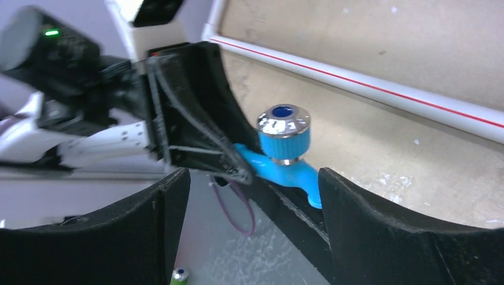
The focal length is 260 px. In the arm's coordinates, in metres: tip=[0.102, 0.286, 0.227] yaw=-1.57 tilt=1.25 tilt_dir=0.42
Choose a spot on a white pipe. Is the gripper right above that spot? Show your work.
White pipe: pixel (471, 118)
Going straight down, the gripper lands at: (407, 179)
Gap right in the picture ~ 0.068 m
Gap up in the picture ~ 0.052 m
Picture right, in the arm's axes = (cos(yaw), sin(yaw)) = (cos(-1.57), sin(-1.57)) = (0.001, -1.000)
Picture up, in the arm's axes = (-sin(yaw), cos(yaw)) = (1.000, 0.001)
Move = gap right * picture right + gap up * picture up = 0.068 * (0.001, -1.000) + 0.052 * (1.000, 0.001) = (0.052, -0.068) m
Target = tip + move = (0.102, 0.286) + (0.052, -0.068) = (0.154, 0.218) m
Length of the move = sqrt(0.052**2 + (-0.068)**2) = 0.086 m
Lined up (within 0.02 m)? 0.086 >= 0.02, so no
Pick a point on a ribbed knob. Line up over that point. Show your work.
Ribbed knob: pixel (284, 121)
Going straight down, the gripper lands at: (407, 179)
Gap right in the picture ~ -0.002 m
Gap up in the picture ~ 0.035 m
Picture right, in the arm's axes = (cos(yaw), sin(yaw)) = (cos(-1.57), sin(-1.57)) = (0.001, -1.000)
Picture up, in the arm's axes = (-sin(yaw), cos(yaw)) = (1.000, 0.001)
Move = gap right * picture right + gap up * picture up = -0.002 * (0.001, -1.000) + 0.035 * (1.000, 0.001) = (0.035, 0.002) m
Target = tip + move = (0.102, 0.286) + (0.035, 0.002) = (0.137, 0.288) m
Length of the move = sqrt(0.035**2 + 0.002**2) = 0.035 m
Lined up to begin with (within 0.02 m)? 0.035 >= 0.02, so no
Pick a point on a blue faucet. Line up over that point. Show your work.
Blue faucet: pixel (280, 166)
Going straight down, the gripper lands at: (407, 179)
Gap right in the picture ~ -0.027 m
Gap up in the picture ~ 0.008 m
Picture right, in the arm's axes = (cos(yaw), sin(yaw)) = (cos(-1.57), sin(-1.57)) = (0.001, -1.000)
Picture up, in the arm's axes = (-sin(yaw), cos(yaw)) = (1.000, 0.001)
Move = gap right * picture right + gap up * picture up = -0.027 * (0.001, -1.000) + 0.008 * (1.000, 0.001) = (0.008, 0.027) m
Target = tip + move = (0.102, 0.286) + (0.008, 0.027) = (0.110, 0.313) m
Length of the move = sqrt(0.008**2 + 0.027**2) = 0.028 m
Lined up to begin with (within 0.02 m)? 0.028 >= 0.02, so no
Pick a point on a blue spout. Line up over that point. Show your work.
Blue spout: pixel (296, 175)
Going straight down, the gripper lands at: (407, 179)
Gap right in the picture ~ -0.019 m
Gap up in the picture ~ 0.001 m
Picture right, in the arm's axes = (cos(yaw), sin(yaw)) = (cos(-1.57), sin(-1.57)) = (0.001, -1.000)
Picture up, in the arm's axes = (-sin(yaw), cos(yaw)) = (1.000, 0.001)
Move = gap right * picture right + gap up * picture up = -0.019 * (0.001, -1.000) + 0.001 * (1.000, 0.001) = (0.001, 0.019) m
Target = tip + move = (0.102, 0.286) + (0.001, 0.019) = (0.103, 0.305) m
Length of the move = sqrt(0.001**2 + 0.019**2) = 0.019 m
Lined up to begin with (within 0.02 m)? 0.019 < 0.02, so yes
